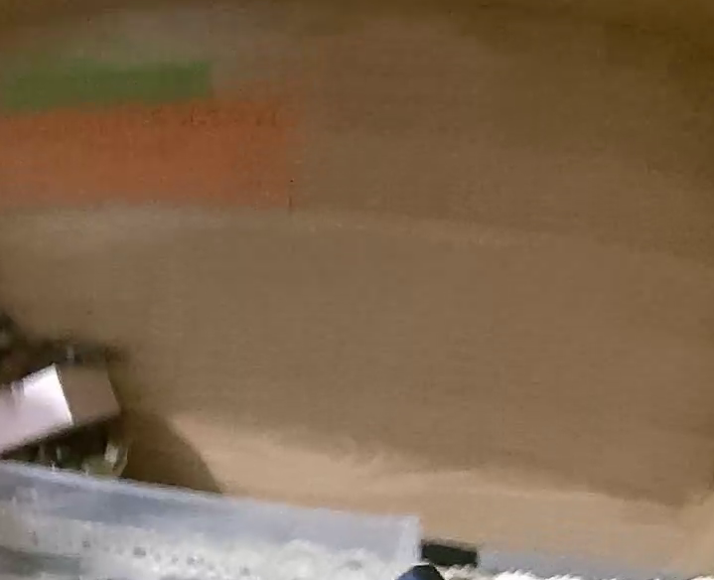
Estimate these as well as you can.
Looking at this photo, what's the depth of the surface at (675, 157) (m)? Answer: About 0.331 m.
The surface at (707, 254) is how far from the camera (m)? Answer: Approximately 0.343 m.
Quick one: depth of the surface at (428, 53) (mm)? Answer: Roughly 330 mm.
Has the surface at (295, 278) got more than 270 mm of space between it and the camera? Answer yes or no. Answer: Yes.
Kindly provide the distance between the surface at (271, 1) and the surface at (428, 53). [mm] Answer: About 91 mm apart.
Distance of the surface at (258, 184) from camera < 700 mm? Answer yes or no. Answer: Yes.
